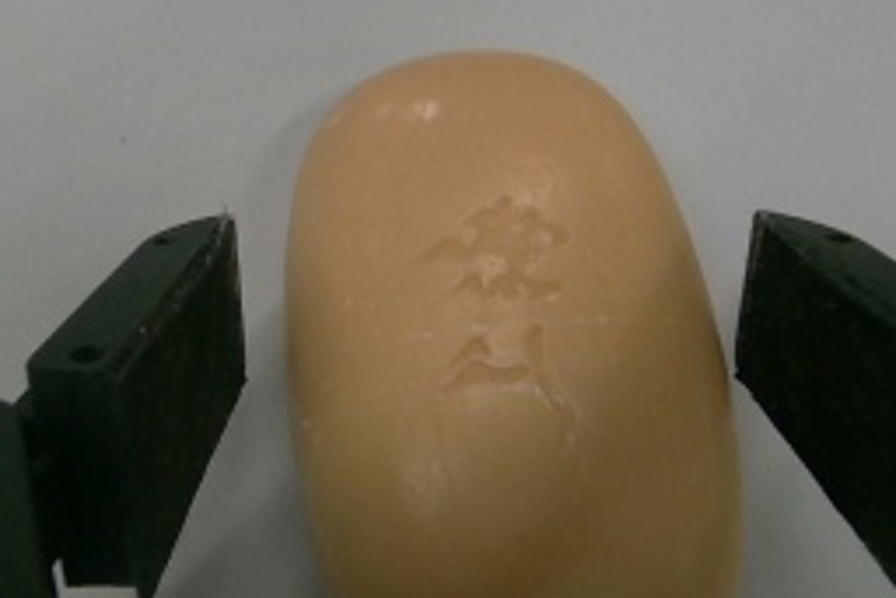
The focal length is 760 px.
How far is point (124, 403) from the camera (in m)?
0.066
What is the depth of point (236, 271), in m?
0.096
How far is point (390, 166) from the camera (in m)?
0.107
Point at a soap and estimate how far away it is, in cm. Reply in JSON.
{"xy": [512, 361], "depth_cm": 9.4}
